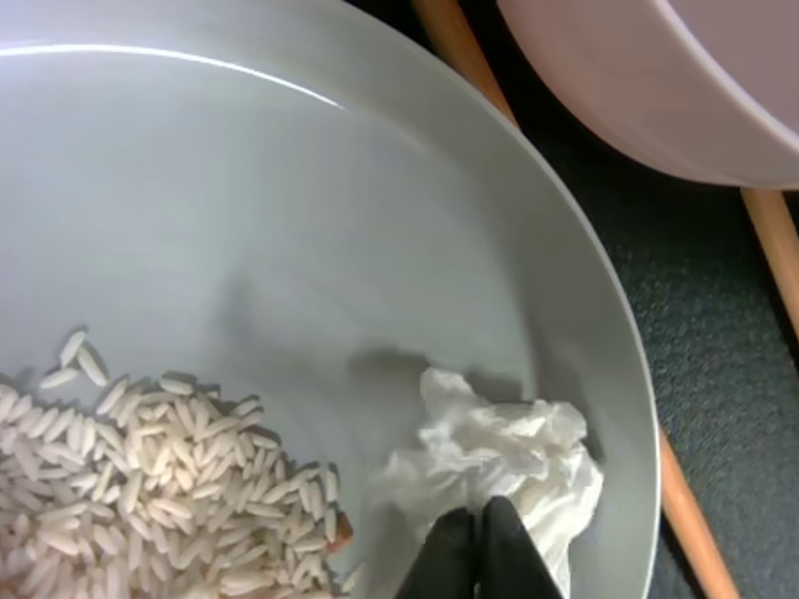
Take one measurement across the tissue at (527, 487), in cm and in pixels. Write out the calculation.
True span ≈ 3.8 cm
Edges: (419, 445), (592, 512)
Span in pixels = √((592 − 419)² + (512 − 445)²) = 186 px
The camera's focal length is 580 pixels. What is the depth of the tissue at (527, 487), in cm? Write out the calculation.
Distance from the camera = focal length × true span ÷ span in pixels = 580 × 3.8 ÷ 186 = 11.8 cm
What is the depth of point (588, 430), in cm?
12.2
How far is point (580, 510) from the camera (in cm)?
11.7
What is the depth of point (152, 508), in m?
0.10
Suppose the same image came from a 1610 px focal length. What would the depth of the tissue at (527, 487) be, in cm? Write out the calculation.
Distance from the camera = focal length × true span ÷ span in pixels = 1610 × 3.8 ÷ 186 = 32.9 cm
